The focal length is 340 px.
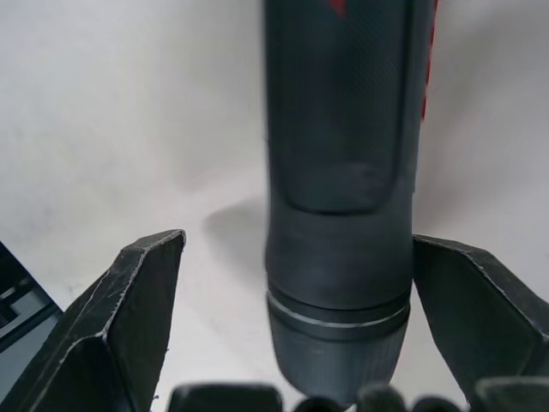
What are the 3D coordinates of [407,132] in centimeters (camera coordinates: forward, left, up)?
(6.7, -2.6, 1.5)

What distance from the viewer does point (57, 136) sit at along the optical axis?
0.11 m

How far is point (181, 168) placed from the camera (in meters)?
0.11

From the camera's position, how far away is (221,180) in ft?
0.35

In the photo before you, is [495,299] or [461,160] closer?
[495,299]

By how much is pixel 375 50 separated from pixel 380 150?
0.72 inches

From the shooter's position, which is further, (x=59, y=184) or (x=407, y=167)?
(x=59, y=184)

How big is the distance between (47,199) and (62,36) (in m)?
0.06

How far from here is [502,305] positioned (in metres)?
0.07

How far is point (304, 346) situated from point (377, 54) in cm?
6.7

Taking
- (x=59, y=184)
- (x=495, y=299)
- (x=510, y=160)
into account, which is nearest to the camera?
(x=495, y=299)

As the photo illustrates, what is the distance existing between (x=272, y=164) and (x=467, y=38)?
0.06m

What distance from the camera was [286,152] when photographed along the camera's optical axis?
0.07 meters

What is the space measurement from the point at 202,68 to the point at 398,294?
0.08m

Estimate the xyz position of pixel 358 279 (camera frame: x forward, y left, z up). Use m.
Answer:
(0.075, -0.018, -0.016)

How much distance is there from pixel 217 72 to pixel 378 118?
0.05 m

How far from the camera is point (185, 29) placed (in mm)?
92

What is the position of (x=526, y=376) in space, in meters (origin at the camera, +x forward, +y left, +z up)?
(0.060, -0.044, -0.031)

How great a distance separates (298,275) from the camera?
0.259 feet

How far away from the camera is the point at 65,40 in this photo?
101 mm

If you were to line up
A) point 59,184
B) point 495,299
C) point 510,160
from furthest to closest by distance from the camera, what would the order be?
point 59,184, point 510,160, point 495,299

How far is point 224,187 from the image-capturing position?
0.355 ft
